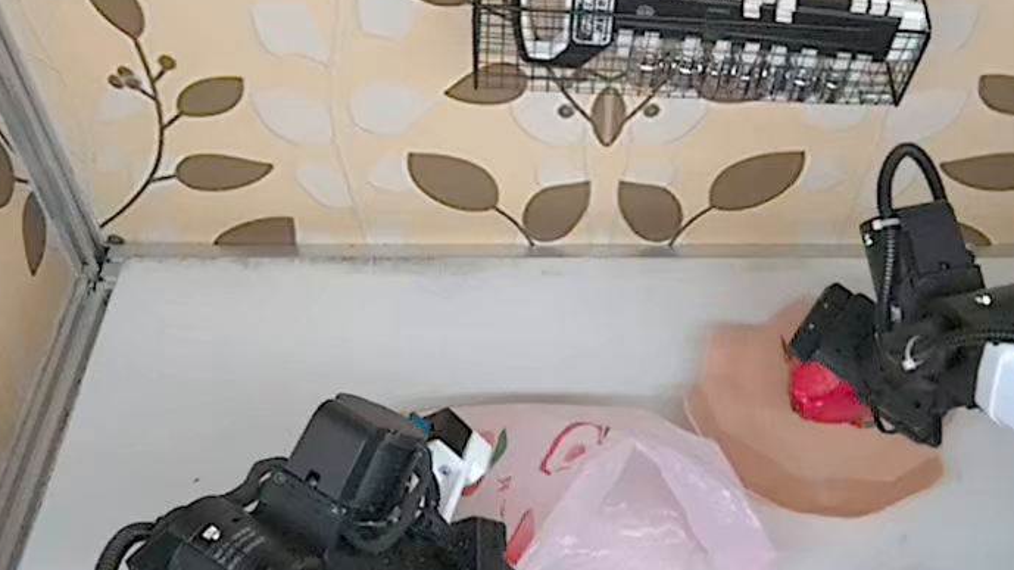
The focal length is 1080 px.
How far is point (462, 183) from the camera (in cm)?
119.4
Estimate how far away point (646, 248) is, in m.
1.26
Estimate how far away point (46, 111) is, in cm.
112.5
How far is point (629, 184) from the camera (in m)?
1.20
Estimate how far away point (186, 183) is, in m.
1.20
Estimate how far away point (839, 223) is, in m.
1.23
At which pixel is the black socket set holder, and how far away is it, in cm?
(574, 2), 85.5 cm
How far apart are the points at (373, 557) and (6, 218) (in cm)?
73.1
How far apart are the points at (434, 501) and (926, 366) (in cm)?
31.6
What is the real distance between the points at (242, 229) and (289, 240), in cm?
5.4
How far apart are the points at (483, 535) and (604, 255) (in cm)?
65.9
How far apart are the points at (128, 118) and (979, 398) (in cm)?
88.8
